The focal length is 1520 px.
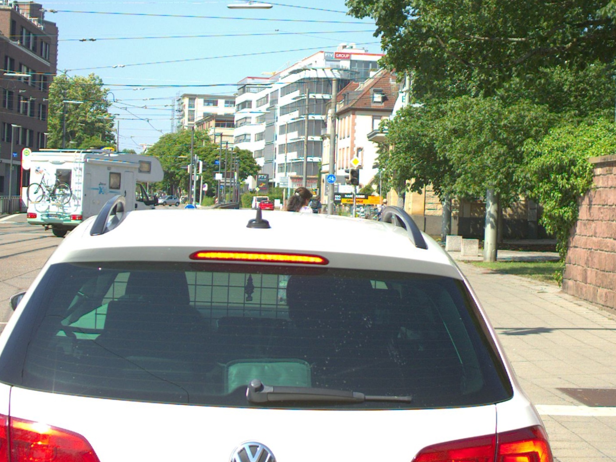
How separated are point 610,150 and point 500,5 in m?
5.22

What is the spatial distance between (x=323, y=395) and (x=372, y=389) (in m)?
0.14

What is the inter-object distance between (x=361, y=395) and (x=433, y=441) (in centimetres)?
21

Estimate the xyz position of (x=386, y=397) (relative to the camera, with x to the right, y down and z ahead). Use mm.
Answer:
(190, 402, 3704)

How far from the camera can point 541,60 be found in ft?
94.8

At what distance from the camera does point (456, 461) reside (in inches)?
146

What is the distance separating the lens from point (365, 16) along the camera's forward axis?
27.8m

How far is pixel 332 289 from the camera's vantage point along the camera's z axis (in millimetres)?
3922

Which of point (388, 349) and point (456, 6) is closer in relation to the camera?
point (388, 349)

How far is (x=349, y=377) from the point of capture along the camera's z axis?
146 inches

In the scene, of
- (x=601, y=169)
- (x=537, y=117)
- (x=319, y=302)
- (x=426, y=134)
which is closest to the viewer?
(x=319, y=302)

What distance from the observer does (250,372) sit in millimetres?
3822

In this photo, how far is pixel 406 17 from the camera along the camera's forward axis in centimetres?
2784

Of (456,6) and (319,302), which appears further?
(456,6)

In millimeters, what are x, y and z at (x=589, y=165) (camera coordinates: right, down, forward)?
(3998, -925, 21656)

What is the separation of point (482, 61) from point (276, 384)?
26.2 meters

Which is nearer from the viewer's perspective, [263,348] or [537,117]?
[263,348]

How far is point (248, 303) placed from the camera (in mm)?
3940

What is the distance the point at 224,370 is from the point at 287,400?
0.21 metres

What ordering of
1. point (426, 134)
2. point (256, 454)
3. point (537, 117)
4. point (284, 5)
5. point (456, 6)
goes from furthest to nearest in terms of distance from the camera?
point (284, 5), point (426, 134), point (537, 117), point (456, 6), point (256, 454)

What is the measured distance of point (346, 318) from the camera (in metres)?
3.80

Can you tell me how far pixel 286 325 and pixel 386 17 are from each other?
24.0 metres

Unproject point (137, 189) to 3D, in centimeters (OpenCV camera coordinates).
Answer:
(-590, -144, 5265)
